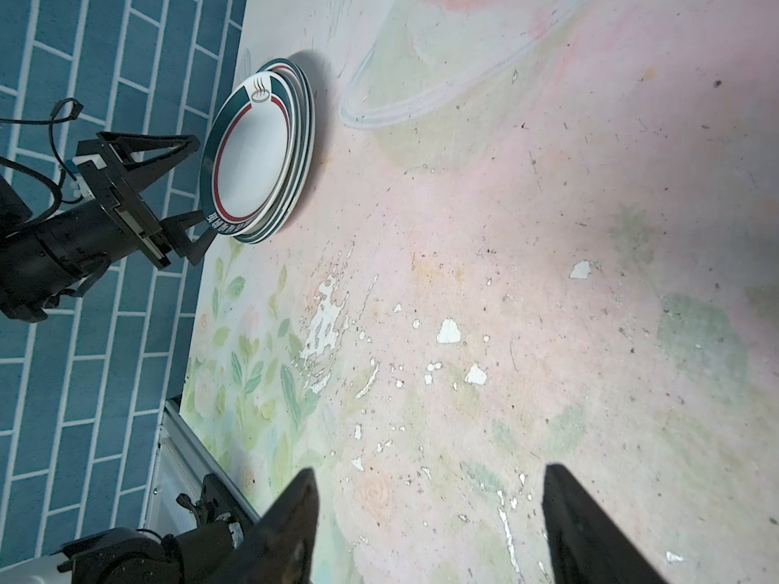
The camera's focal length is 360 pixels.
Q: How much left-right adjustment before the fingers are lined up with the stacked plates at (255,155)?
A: 210 millimetres left.
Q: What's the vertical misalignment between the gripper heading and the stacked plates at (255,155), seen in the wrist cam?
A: 13 millimetres up.
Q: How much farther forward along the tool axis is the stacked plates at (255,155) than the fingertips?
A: 395 millimetres.
